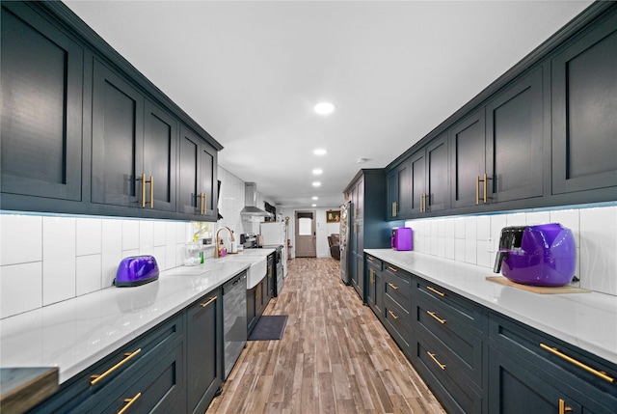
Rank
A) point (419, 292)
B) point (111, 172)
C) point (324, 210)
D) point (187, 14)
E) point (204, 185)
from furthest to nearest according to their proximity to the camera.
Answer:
point (324, 210) > point (204, 185) > point (419, 292) > point (111, 172) > point (187, 14)

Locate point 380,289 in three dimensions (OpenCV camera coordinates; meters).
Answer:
(0.99, 1.14, 3.44)

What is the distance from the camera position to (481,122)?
73.4 inches

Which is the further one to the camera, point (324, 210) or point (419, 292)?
point (324, 210)

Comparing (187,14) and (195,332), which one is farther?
(195,332)

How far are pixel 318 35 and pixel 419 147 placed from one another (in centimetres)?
209

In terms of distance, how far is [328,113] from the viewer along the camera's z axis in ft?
6.97

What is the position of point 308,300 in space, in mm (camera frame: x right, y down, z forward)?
(9, 1730, 4613)

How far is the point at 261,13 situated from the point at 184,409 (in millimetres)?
2145

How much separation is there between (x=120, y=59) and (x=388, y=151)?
9.29 feet

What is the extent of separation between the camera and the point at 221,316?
205cm

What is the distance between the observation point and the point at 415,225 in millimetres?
3844

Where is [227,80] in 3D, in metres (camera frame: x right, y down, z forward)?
(-0.54, -0.83, 1.64)

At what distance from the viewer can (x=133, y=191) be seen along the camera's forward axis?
60.8 inches

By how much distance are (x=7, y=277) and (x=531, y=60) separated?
2.83m

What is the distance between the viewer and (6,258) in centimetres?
113

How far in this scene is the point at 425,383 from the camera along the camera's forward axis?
6.97ft

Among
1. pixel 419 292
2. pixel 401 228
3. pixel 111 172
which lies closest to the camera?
pixel 111 172

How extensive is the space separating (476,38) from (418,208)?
1991 mm

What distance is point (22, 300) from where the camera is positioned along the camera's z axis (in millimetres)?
1176

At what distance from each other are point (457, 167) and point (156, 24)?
233 centimetres

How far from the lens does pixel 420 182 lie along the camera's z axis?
2947 millimetres

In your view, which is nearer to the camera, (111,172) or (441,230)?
(111,172)
